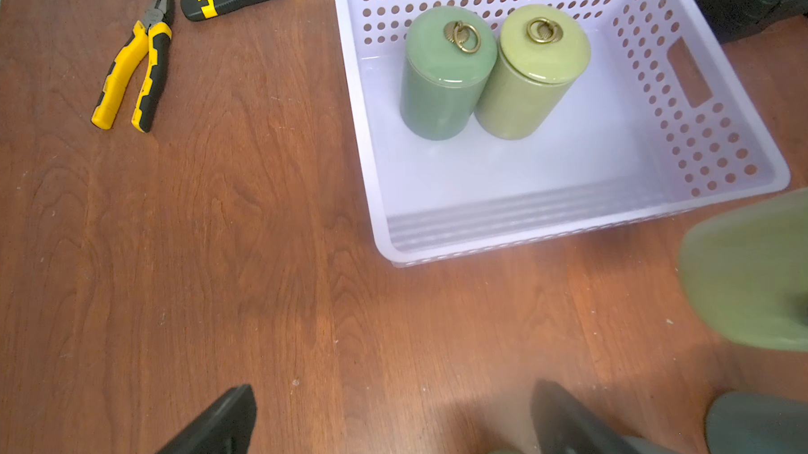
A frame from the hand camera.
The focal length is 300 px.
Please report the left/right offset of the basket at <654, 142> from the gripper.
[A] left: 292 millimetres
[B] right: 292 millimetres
[B] right: 292 millimetres

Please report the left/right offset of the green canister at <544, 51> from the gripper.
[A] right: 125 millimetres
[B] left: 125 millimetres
[A] right: 125 millimetres

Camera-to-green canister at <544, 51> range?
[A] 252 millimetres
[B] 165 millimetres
[A] 252 millimetres

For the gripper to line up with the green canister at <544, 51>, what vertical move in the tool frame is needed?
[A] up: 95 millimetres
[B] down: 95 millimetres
[A] up: 95 millimetres

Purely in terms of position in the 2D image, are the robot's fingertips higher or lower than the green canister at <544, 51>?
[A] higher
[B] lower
[B] lower

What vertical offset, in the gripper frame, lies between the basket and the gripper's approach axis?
up: 11 millimetres

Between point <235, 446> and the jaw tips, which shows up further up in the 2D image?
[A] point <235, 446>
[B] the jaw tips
[B] the jaw tips

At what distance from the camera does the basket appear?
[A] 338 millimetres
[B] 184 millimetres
[A] 338 millimetres

